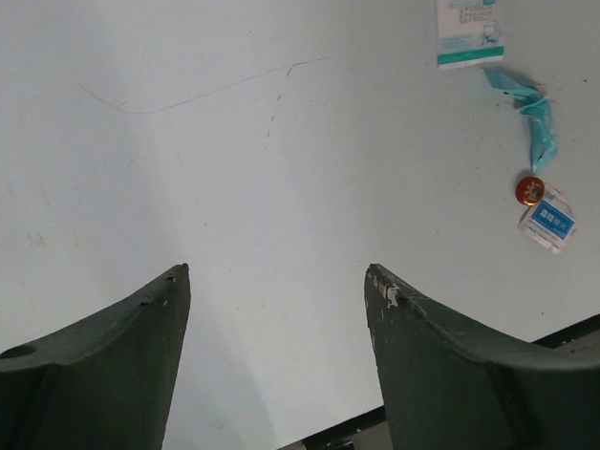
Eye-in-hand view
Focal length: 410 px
- On which side, left or right, of the fingers is the teal packet @ <534, 108>? Answer in a sentence.
- I'd say right.
- remaining TCP advance to the teal packet @ <534, 108>? Tell me briefly.
- Around 210 millimeters to go.
